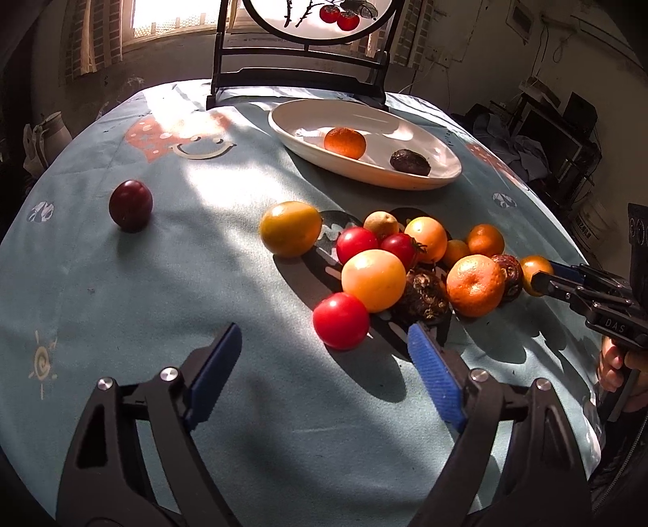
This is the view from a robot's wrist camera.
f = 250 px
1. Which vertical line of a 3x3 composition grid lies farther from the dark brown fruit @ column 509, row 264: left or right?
left
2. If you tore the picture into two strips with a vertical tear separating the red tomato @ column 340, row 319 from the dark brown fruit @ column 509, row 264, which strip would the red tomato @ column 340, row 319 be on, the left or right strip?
left
